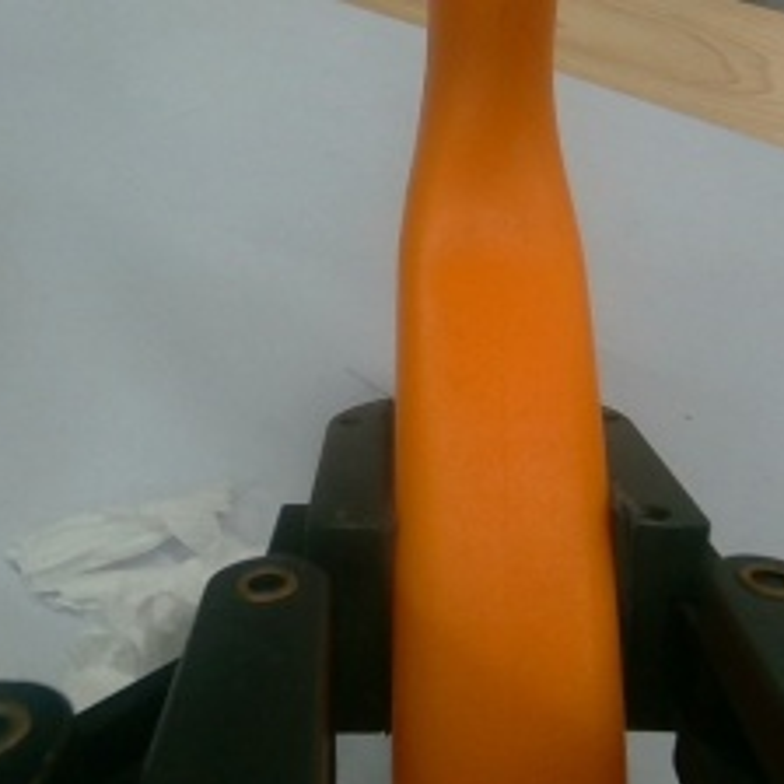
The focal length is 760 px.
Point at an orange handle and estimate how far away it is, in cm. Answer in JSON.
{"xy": [505, 726], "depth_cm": 7.1}
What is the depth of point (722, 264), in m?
0.201
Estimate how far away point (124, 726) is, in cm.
6.4
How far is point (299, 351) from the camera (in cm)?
19.7
